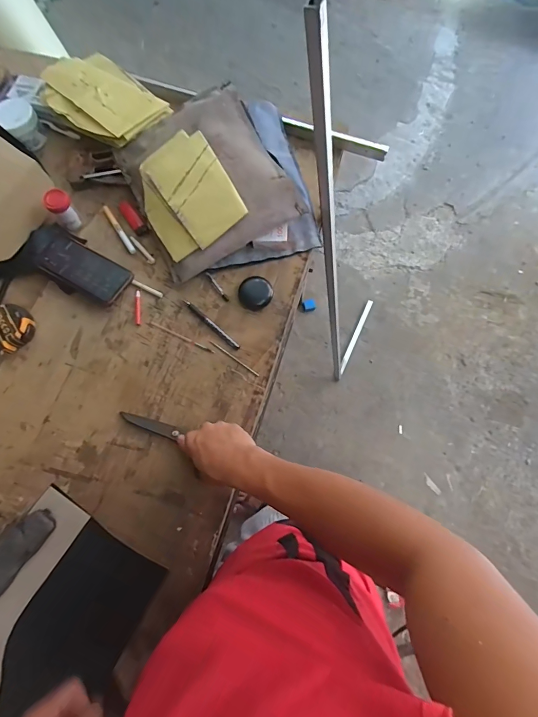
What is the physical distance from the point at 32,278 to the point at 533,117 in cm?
256.0

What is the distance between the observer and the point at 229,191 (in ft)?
2.046

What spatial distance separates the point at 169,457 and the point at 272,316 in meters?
0.296

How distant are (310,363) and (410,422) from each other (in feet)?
1.534

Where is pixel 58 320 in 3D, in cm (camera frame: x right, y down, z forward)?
(-38.4, -6.9, 67.5)

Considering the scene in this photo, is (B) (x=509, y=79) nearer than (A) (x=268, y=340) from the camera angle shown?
No

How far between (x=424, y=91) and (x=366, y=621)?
8.200 ft

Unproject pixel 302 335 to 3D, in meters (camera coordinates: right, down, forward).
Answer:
(0.143, -0.101, 1.606)

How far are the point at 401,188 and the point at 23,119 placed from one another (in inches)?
62.95

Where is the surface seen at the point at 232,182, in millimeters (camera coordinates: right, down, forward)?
(-63, -300, 633)

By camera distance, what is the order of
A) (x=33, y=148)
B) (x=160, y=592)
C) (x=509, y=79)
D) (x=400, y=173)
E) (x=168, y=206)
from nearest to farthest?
1. (x=160, y=592)
2. (x=168, y=206)
3. (x=33, y=148)
4. (x=400, y=173)
5. (x=509, y=79)

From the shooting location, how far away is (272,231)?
662mm

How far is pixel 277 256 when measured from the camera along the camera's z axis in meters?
0.696

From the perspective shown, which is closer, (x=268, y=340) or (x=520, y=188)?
(x=268, y=340)

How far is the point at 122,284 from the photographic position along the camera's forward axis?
2.226 ft

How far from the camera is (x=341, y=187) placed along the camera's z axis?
5.760 ft

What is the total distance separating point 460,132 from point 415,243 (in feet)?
2.472

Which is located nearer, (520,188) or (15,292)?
(15,292)

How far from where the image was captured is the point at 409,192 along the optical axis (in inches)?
71.70

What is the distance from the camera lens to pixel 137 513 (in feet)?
1.888

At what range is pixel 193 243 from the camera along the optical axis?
643mm

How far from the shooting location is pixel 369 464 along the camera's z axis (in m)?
1.454

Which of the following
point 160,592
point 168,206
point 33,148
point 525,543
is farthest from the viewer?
point 525,543
